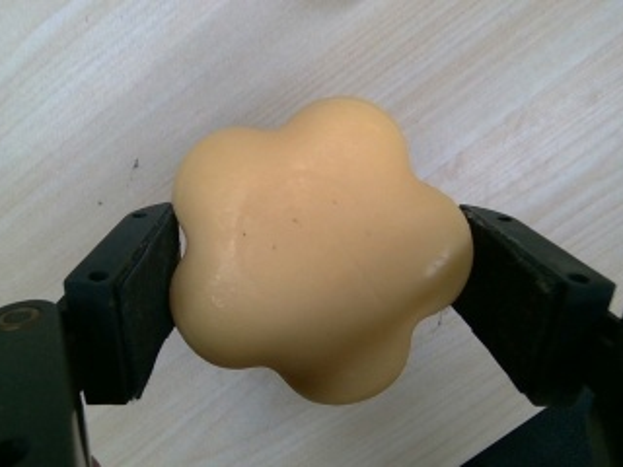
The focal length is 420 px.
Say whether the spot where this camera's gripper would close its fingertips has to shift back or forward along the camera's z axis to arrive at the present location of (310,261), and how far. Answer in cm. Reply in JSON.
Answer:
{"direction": "back", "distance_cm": 3.5}

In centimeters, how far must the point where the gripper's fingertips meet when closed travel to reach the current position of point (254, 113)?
6.4

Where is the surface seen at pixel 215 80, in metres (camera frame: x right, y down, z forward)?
(-0.034, -0.054, 0.148)

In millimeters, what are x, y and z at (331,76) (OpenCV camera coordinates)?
(7, -56, 151)

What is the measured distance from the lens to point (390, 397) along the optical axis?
0.17m

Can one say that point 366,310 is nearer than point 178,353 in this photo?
Yes

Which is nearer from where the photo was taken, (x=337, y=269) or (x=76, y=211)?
(x=337, y=269)

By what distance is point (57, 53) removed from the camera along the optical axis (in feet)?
0.46

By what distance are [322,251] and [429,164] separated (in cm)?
9.5

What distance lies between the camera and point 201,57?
14.6cm

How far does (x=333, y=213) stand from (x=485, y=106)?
10.7 cm

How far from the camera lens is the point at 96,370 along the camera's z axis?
70mm

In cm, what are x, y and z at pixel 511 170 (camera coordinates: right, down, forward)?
(7.4, -2.4, 16.2)

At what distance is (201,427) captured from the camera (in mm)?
165

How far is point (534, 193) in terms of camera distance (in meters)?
0.16

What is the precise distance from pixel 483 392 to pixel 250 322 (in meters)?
0.14

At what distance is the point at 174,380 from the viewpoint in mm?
161

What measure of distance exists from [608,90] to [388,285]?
141 millimetres

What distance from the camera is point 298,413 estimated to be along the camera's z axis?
0.550 ft

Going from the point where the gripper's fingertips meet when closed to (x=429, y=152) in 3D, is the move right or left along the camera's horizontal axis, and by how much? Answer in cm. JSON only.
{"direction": "right", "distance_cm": 3.9}

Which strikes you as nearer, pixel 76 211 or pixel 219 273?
pixel 219 273

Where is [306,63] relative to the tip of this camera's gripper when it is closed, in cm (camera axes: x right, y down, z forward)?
(-0.5, -6.2, 3.8)

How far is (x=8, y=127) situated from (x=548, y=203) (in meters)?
0.20

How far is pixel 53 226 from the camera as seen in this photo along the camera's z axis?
0.15 metres
